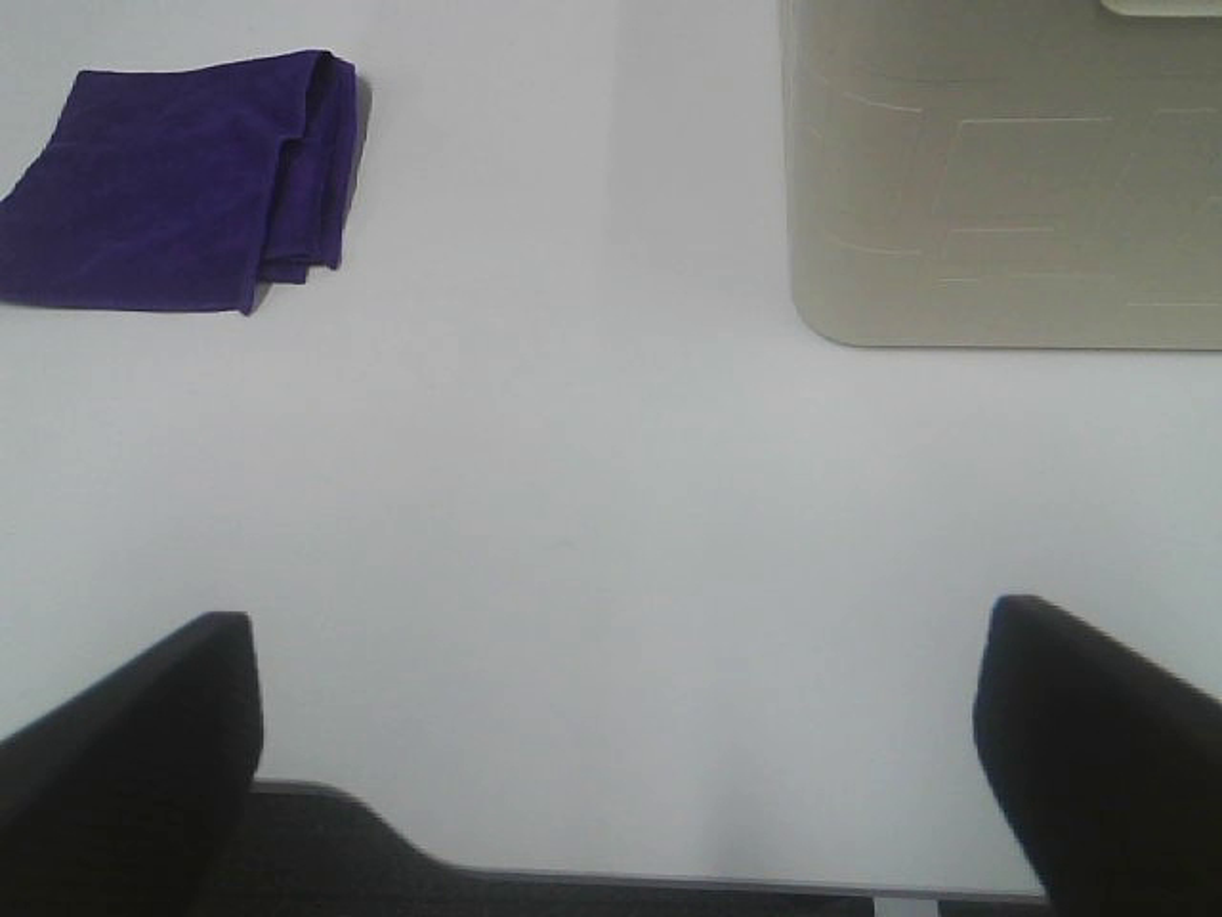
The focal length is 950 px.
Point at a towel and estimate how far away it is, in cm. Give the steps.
Position in the image: (182, 182)
Opposite edges: (18, 182), (354, 182)
Apparent span = 354 - 18 = 336 px
Real span ≈ 17.6 cm
Depth = focal length * real span / apparent span = 950 * 17.6 / 336 = 49.8 cm
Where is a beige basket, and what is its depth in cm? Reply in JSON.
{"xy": [1003, 172], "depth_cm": 33.0}
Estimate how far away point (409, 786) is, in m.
0.342
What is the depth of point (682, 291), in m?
0.462
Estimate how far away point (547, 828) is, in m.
0.332
